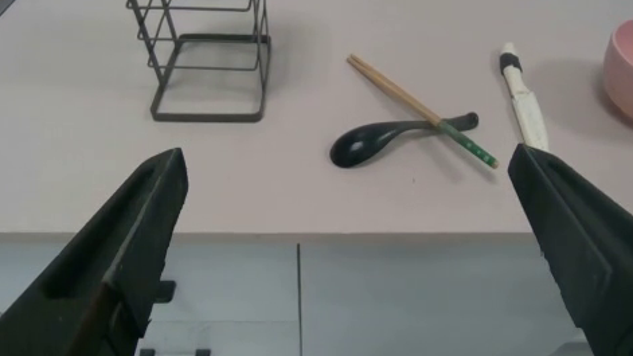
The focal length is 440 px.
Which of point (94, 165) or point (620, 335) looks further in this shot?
point (94, 165)

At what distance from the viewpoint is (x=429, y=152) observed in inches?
16.86

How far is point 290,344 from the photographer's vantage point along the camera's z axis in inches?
25.31

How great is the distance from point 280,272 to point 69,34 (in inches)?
16.00

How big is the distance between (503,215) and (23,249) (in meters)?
0.434

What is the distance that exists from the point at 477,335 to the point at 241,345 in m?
0.348

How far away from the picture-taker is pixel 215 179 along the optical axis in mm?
395

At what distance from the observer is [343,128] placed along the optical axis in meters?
0.446

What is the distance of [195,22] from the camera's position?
0.564 meters

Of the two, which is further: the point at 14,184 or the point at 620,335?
the point at 14,184

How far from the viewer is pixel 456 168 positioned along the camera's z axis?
417 millimetres

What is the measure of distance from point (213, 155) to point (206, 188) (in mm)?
42

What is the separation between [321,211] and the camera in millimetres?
374

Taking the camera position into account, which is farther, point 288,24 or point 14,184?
point 288,24

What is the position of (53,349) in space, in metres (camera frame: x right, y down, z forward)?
(-0.040, 0.026, 0.066)

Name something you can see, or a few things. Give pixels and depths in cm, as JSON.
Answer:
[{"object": "spoon", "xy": [360, 143], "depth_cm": 40.2}, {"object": "rack", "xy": [202, 15], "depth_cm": 57.9}]

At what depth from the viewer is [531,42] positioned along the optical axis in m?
0.580

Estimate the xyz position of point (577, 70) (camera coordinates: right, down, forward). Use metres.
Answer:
(0.325, -0.135, 0.541)
